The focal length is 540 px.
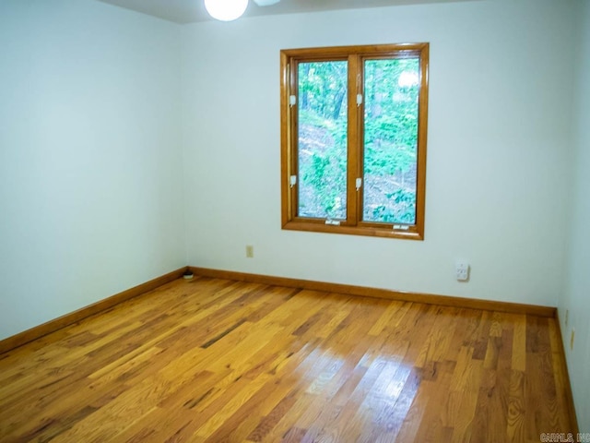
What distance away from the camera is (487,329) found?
3670mm

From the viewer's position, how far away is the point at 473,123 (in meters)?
3.89

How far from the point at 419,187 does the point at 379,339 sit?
1257 mm

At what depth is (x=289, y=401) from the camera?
2738mm

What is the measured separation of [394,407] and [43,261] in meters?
2.44

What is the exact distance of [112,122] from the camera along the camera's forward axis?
408 centimetres

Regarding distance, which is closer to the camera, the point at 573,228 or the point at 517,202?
the point at 573,228

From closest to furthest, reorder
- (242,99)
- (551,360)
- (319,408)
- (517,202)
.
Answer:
(319,408) → (551,360) → (517,202) → (242,99)

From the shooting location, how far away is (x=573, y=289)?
2918mm

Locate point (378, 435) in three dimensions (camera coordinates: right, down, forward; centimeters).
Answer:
(38, 97, 243)

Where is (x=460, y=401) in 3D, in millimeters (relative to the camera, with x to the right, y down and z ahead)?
(841, 911, 2719)

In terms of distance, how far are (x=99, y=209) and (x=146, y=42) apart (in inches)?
56.4

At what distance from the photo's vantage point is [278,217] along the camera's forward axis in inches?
183

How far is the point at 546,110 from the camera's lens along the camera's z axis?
369cm

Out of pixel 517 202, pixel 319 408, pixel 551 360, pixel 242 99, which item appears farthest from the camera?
pixel 242 99

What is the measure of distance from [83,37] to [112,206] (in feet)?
4.05

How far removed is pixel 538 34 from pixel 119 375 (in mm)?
3459

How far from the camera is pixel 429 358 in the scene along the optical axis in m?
3.22

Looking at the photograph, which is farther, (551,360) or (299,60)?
(299,60)

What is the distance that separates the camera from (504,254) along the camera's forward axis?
155 inches

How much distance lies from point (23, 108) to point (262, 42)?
6.43ft

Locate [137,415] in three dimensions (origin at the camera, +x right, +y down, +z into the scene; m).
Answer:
(-0.76, 0.94, 2.60)

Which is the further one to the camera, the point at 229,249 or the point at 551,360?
the point at 229,249
